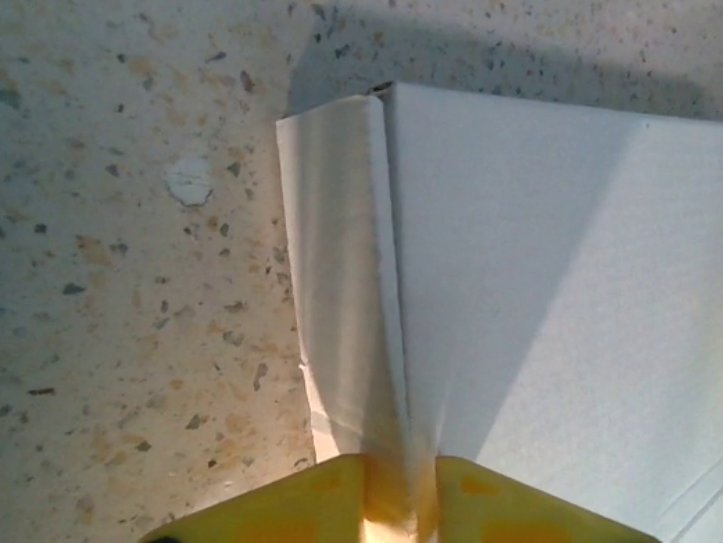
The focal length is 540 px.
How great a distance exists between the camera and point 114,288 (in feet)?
0.28

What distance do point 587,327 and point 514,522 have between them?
66 millimetres

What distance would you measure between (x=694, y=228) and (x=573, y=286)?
6.3 cm

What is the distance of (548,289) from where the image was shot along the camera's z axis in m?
0.11

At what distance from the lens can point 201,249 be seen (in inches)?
3.61

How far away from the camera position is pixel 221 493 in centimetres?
9.7

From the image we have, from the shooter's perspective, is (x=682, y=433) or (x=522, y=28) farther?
(x=682, y=433)

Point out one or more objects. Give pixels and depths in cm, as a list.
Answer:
- white panel [572, 263]: 11.4 cm

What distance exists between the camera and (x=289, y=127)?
9.4cm

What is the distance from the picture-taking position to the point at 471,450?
0.10m

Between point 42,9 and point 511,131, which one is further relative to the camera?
point 511,131

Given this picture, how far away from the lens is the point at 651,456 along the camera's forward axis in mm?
153

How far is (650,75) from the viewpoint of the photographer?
0.19 metres

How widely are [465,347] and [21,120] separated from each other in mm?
75

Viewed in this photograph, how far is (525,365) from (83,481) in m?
0.08

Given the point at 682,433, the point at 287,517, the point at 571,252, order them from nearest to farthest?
the point at 287,517, the point at 571,252, the point at 682,433

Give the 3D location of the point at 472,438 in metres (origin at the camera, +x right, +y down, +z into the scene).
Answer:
(0.020, 0.031, 0.097)

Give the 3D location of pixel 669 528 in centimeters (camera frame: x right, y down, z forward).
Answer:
(10.4, 8.7, 17.3)
